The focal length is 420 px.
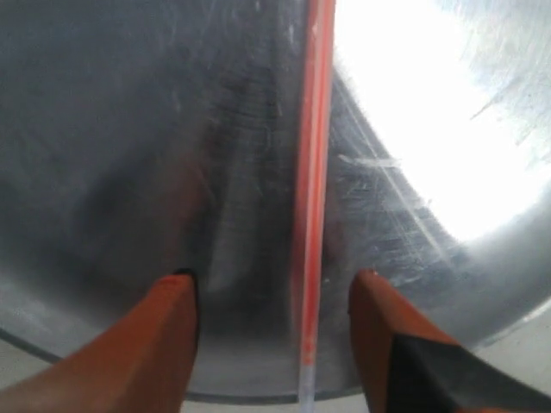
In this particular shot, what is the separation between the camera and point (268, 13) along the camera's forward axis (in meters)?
0.118

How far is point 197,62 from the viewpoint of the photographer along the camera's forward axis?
0.120 meters

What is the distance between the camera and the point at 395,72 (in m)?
0.128

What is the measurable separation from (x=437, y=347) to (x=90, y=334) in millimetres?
103

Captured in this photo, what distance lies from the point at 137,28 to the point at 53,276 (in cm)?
7.8

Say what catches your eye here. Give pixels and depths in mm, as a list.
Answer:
- stick (311, 197): 136 mm

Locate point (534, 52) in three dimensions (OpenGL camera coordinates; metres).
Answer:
(0.079, 0.047, -0.129)

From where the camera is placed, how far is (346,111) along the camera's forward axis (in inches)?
5.10

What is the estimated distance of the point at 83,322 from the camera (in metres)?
0.133

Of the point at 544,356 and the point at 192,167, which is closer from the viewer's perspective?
the point at 192,167

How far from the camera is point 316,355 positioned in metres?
0.147

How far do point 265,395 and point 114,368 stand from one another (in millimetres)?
85

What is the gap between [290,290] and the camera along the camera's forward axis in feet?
0.474

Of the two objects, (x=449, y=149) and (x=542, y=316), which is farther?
(x=542, y=316)

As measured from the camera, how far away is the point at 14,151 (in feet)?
0.401

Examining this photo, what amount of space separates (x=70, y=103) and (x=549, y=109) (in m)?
0.146

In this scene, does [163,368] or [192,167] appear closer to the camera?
[163,368]

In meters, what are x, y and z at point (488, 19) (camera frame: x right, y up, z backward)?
(0.063, 0.056, -0.125)
